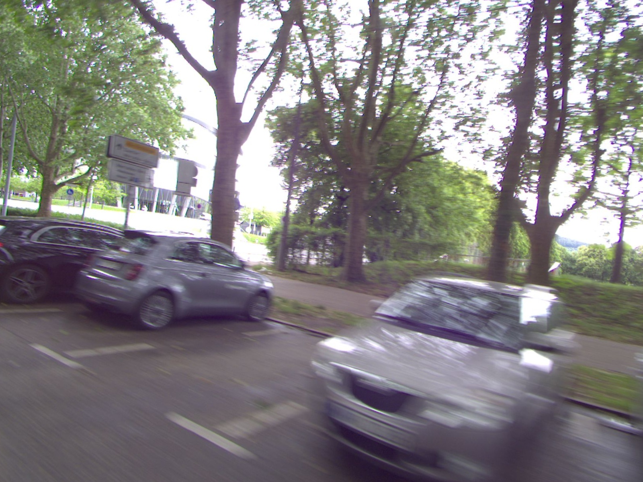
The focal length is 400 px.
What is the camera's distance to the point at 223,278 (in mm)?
7283

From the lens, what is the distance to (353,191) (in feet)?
54.1

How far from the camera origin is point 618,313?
13632mm

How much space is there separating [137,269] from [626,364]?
9.47m

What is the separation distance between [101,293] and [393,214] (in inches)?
850

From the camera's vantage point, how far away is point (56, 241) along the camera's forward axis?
723cm

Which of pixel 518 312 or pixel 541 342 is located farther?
pixel 518 312

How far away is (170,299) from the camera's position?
20.9ft

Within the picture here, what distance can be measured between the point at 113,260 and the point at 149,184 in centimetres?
882

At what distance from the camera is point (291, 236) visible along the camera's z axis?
19411 mm

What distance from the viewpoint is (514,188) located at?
636cm

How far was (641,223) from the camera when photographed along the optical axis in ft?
65.2

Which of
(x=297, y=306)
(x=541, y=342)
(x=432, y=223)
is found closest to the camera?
(x=541, y=342)

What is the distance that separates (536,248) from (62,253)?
12.6 meters

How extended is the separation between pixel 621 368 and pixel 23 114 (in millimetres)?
51112

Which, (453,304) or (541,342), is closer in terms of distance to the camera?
(541,342)

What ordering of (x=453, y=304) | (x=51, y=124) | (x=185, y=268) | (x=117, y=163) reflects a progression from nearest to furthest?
(x=453, y=304)
(x=185, y=268)
(x=117, y=163)
(x=51, y=124)

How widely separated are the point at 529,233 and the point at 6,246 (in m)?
13.4

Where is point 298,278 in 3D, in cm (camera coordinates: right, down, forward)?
(-93, 153, 1659)

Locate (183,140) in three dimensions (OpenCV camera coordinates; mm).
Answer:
(-11888, -8332, 35217)

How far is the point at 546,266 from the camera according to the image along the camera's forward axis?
12286 mm

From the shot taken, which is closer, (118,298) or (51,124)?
(118,298)

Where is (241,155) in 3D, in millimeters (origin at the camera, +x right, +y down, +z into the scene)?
(-2120, -2196, 10807)
